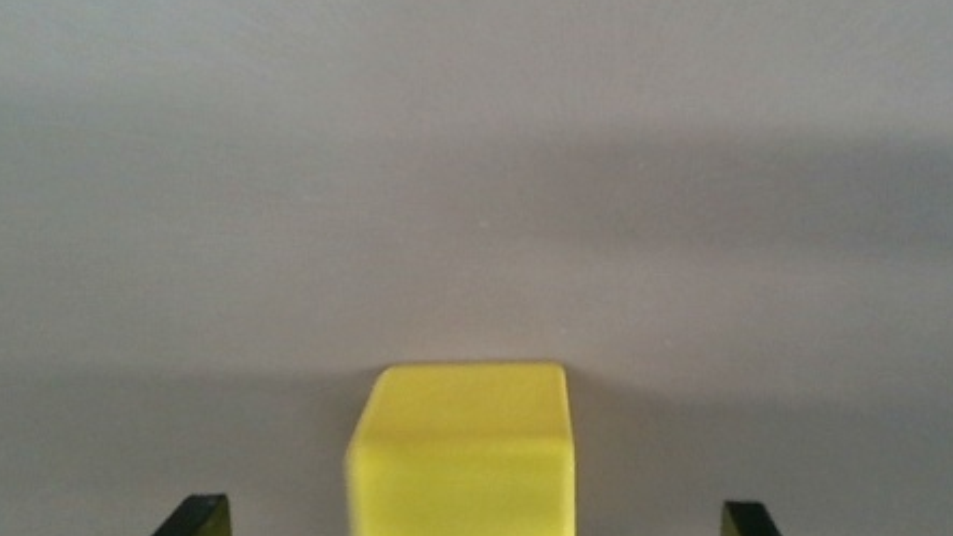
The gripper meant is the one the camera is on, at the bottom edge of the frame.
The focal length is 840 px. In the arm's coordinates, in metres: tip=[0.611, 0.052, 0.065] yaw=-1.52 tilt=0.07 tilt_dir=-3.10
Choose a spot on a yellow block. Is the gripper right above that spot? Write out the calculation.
Yellow block: at (459, 457)
Spot straight below the gripper: (489, 469)
Gap right in the image ≈ -0.007 m
Gap up in the image ≈ 0.002 m
Image right, in the arm's axes = (cos(yaw), sin(yaw)) = (cos(-1.52), sin(-1.52)) = (0.051, -0.999)
Image up, in the arm's axes = (-sin(yaw), cos(yaw)) = (0.999, 0.051)
Move = gap right · image right + gap up · image up = -0.007 · (0.051, -0.999) + 0.002 · (0.999, 0.051) = (0.002, 0.007) m
New position = tip + move = (0.611, 0.052) + (0.002, 0.007) = (0.613, 0.059) m
Distance to move = √(0.002² + 0.007²) = 0.007 m
Lined up (within 0.02 m)? 0.007 < 0.02, so yes
